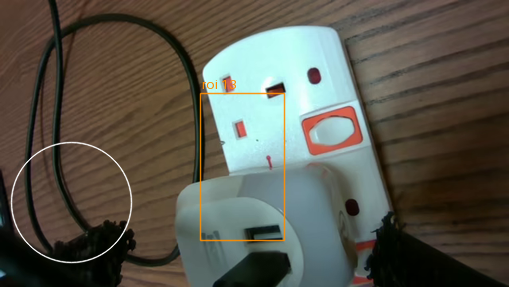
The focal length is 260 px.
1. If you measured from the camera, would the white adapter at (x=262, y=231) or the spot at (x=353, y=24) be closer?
white adapter at (x=262, y=231)
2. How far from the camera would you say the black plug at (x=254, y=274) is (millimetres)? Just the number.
71
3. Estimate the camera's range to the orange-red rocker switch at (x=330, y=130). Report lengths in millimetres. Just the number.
104
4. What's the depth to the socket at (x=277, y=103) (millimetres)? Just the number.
111
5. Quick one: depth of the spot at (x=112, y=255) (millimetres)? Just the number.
86
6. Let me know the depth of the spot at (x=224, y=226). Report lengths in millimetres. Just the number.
90
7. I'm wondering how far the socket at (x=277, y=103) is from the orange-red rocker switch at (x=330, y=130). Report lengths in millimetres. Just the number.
25
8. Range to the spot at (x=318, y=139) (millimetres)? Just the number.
105
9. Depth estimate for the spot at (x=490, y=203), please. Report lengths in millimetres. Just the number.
101
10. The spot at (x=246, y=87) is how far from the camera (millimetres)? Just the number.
118
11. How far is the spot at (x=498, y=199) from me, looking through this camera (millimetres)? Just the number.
100
